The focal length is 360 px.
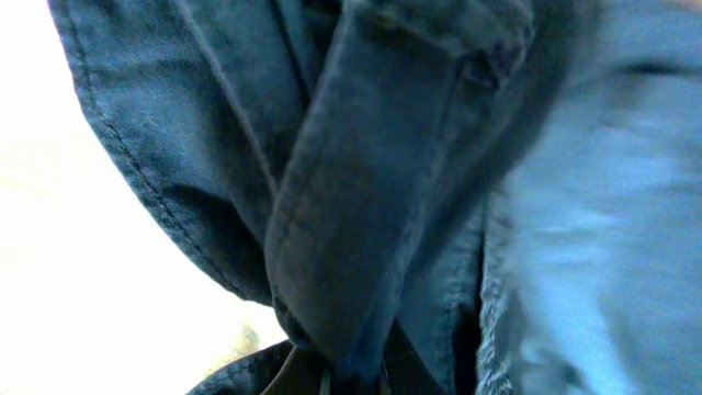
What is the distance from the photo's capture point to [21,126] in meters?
0.21

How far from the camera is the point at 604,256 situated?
0.798 ft

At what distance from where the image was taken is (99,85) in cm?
19.0

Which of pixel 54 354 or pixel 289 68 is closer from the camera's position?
pixel 289 68

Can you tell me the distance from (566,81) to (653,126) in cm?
6.2

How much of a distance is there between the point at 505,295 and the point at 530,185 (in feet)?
0.27

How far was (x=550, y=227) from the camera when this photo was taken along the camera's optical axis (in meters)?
0.24

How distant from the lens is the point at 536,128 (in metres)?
0.23

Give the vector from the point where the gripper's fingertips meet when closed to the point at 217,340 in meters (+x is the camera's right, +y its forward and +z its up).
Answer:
(-0.101, 0.170, -0.073)

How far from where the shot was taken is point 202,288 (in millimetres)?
249

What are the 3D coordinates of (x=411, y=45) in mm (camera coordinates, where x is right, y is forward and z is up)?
(32, 195, 84)

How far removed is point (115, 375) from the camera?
0.904ft

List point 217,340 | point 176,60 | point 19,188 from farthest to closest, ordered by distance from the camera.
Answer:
point 217,340, point 19,188, point 176,60

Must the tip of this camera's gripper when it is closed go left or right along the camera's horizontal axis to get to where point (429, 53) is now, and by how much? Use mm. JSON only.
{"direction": "right", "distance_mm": 43}

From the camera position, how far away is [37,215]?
226mm

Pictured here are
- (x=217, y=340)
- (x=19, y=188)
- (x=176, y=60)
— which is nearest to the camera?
(x=176, y=60)

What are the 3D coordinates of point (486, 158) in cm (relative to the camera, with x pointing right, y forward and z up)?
(8.4, 22.5, 2.5)

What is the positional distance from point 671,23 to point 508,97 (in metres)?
0.09

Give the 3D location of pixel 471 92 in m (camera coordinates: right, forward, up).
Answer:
(0.068, 0.207, 0.061)

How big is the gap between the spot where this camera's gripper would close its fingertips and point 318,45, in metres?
0.16

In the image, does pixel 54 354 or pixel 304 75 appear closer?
pixel 304 75

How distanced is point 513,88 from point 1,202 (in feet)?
1.07

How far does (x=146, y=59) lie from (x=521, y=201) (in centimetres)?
24.2

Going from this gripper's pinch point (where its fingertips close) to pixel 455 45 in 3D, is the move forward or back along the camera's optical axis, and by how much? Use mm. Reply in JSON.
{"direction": "forward", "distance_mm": 103}

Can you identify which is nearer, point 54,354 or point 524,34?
point 524,34

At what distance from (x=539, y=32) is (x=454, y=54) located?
56 mm

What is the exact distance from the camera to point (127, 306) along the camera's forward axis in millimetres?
253
